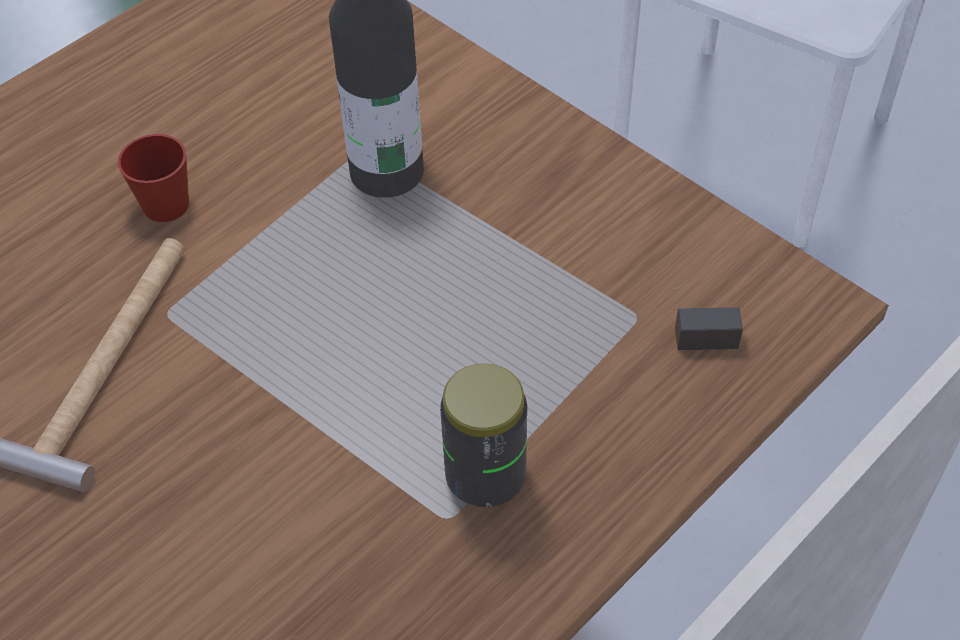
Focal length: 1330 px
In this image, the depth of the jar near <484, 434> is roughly 120 centimeters.
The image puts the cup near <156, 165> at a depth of 154 centimeters.
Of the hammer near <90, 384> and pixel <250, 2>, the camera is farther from pixel <250, 2>.
